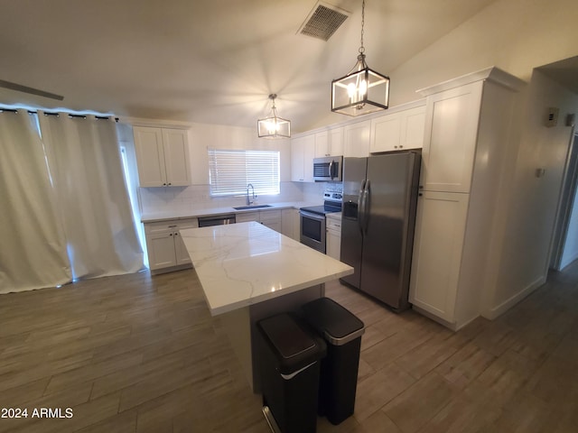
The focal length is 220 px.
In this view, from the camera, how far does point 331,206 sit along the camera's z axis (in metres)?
3.97

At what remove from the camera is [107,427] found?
1396 mm

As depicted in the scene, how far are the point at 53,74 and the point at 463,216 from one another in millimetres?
4217

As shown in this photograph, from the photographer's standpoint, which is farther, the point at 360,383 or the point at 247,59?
the point at 247,59

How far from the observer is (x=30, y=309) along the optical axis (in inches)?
104

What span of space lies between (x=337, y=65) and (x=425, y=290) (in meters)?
2.88

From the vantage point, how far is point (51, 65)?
2.15 metres

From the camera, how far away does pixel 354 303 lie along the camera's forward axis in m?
2.71

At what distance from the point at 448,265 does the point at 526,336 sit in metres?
0.97

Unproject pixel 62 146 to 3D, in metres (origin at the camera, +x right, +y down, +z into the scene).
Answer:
(-3.08, -0.95, 3.06)

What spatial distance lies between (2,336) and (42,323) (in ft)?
0.88

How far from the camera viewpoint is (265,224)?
13.7 ft

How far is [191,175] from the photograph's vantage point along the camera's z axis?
3.97 meters

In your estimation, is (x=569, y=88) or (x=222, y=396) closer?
(x=222, y=396)

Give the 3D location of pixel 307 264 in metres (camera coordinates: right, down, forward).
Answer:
(0.13, 0.33, 1.53)

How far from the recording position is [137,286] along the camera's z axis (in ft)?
10.4

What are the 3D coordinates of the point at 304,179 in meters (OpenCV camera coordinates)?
(0.32, -0.73, 4.50)

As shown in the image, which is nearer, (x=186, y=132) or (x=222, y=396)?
(x=222, y=396)

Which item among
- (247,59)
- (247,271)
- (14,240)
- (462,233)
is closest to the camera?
(247,271)

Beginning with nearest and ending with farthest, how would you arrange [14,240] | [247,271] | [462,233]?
[247,271] → [462,233] → [14,240]

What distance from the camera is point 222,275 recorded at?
4.51 ft

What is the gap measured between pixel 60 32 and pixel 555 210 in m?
5.57

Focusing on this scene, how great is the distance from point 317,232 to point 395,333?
6.13 feet
